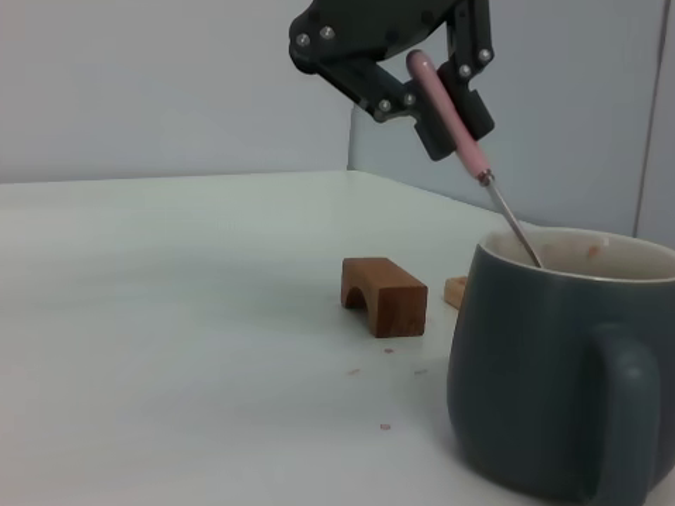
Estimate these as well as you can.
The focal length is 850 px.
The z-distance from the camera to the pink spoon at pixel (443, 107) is three hundred fifty-one millimetres.
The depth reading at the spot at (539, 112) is seven hundred eighty-three millimetres.
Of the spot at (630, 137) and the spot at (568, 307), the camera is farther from the spot at (630, 137).
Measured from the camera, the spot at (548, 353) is three hundred three millimetres away.
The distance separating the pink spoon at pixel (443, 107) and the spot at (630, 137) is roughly four hundred twelve millimetres.
